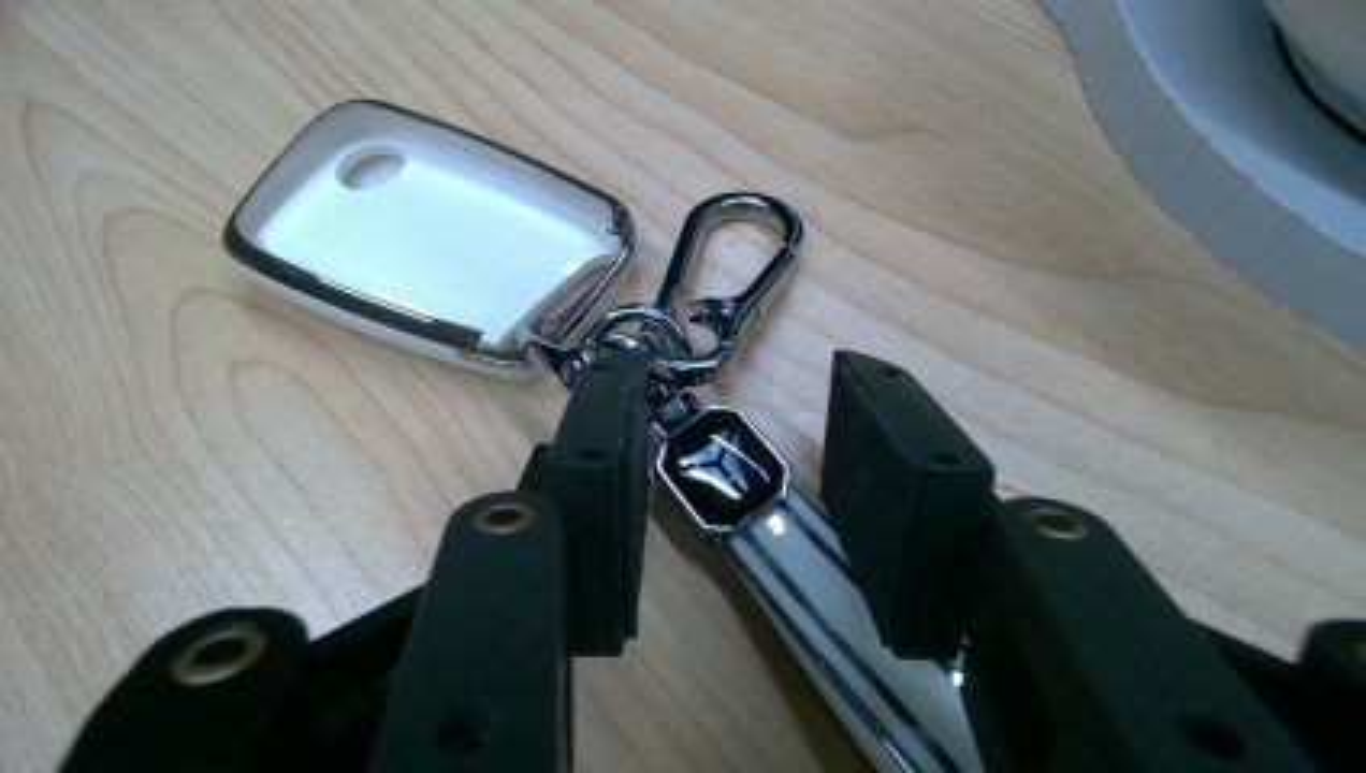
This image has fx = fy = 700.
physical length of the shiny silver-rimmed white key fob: 0.065 m
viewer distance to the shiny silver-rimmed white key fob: 0.123 m
